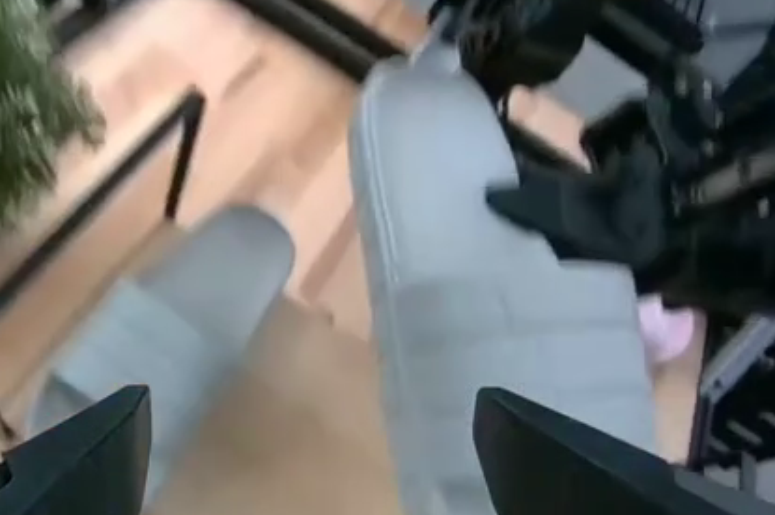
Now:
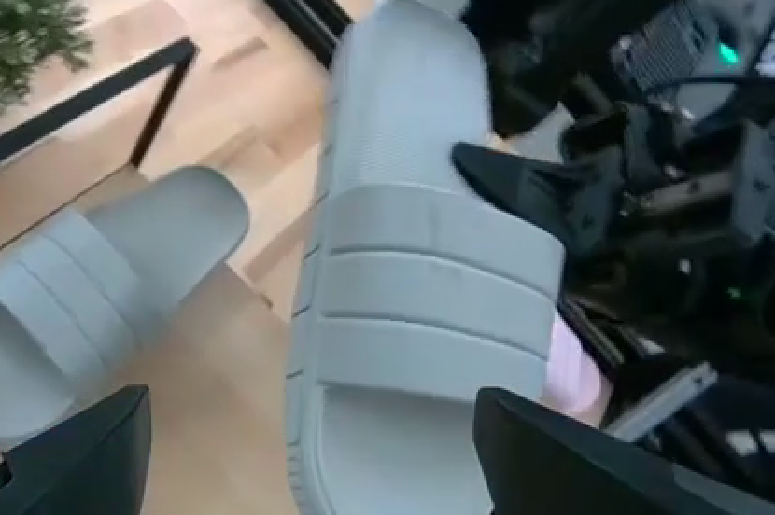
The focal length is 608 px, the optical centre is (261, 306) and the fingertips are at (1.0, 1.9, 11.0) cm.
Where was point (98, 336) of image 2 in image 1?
[174, 401]
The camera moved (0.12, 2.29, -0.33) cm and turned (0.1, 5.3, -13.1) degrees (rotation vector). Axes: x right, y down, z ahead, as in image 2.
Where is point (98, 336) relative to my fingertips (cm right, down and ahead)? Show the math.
In image 1: (174, 401)
Lens distortion: small
With the camera's turn undone = (174, 401) rotated by (-0.1, -5.3, 13.1) degrees = (96, 375)
Shift in y = 375 - 336 = 39 px
Pixels from centre = 375 - 306 = 69 px
Depth = (focal length · move down - pixels from centre · move ahead) / shift = (608 · 2.29 - 69 · (-0.33)) / 39 = (1392.32 - (-22.77)) / 39 = 1415.09 / 39 = 36.3 cm
Right of the camera = (x - centre x) · depth / focal length = (98 - 261) · 36.3 / 608 = -9.7 cm
Down from the camera = (y - centre y) · depth / focal length = (336 - 306) · 36.3 / 608 = 1.8 cm
Offset = (right, down, depth) - fingertips = (-9.7, 1.8, 36.3) - (1.0, 1.9, 11.0) = (-10.7, -0.1, 25.3) cm
Between the fingers? no
